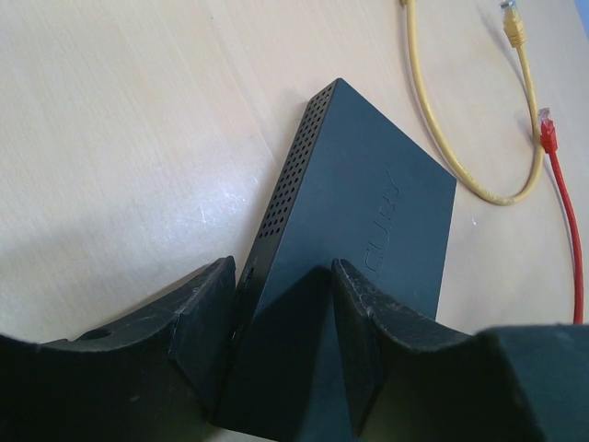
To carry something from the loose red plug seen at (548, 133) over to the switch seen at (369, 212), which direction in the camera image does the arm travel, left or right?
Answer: left
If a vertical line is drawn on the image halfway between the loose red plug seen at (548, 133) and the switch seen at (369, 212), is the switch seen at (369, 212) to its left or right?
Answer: left
